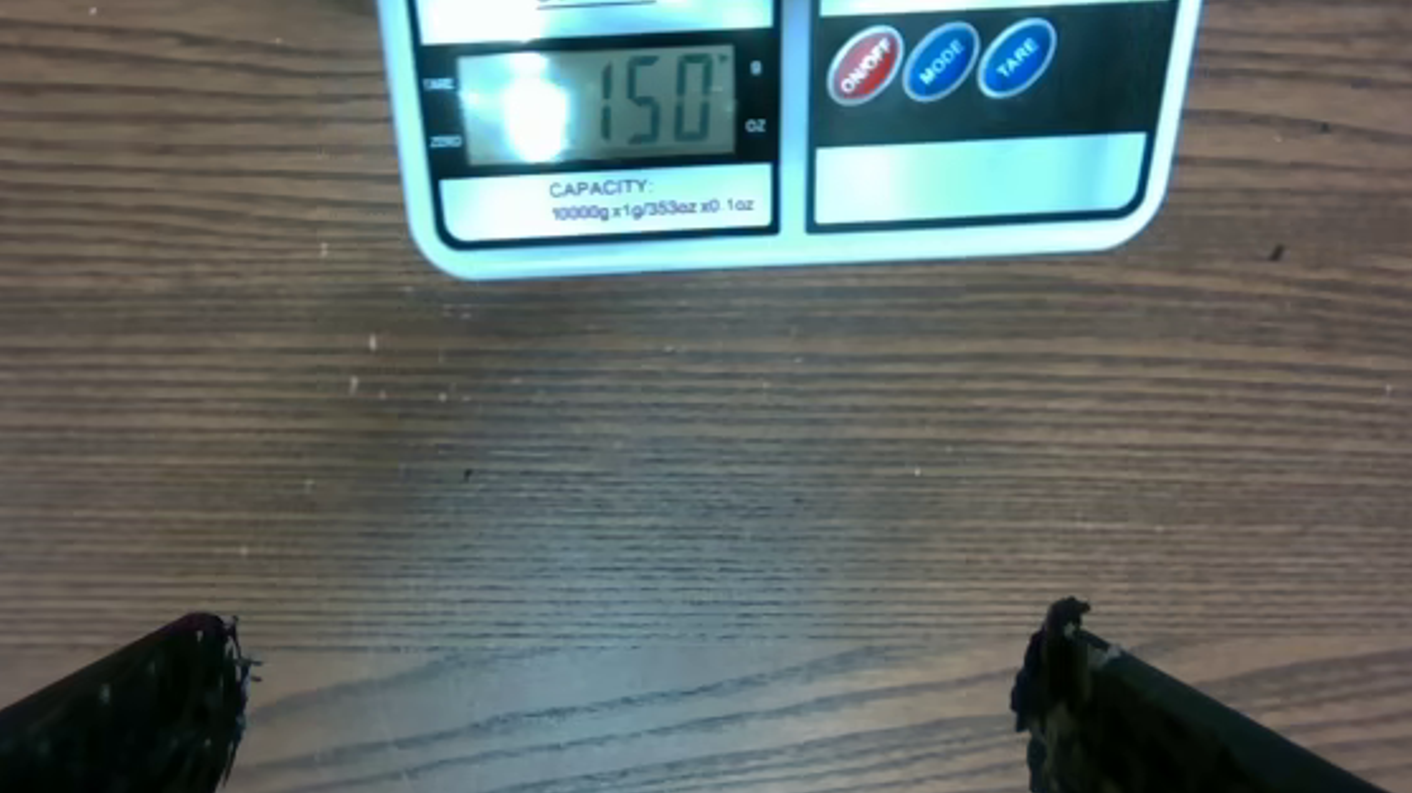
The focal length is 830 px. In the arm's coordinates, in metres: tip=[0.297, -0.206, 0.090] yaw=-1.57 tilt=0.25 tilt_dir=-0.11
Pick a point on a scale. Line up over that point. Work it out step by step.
Scale: at (997, 181)
Going straight down, the gripper lands at: (629, 431)
Offset right in the picture ≈ 0.073 m
Offset up in the picture ≈ 0.057 m
Picture right, in the arm's axes = (cos(yaw), sin(yaw)) = (cos(-1.57), sin(-1.57)) = (0.001, -1.000)
Picture up, in the arm's axes = (-sin(yaw), cos(yaw)) = (1.000, 0.001)
Move = offset right × picture right + offset up × picture up = 0.073 × (0.001, -1.000) + 0.057 × (1.000, 0.001) = (0.057, -0.073) m
New position = tip + move = (0.297, -0.206) + (0.057, -0.073) = (0.354, -0.279) m
Length of the move = √(0.057² + (-0.073)²) = 0.093 m
Lined up before moving (within 0.02 m)? 0.093 ≥ 0.02, so no
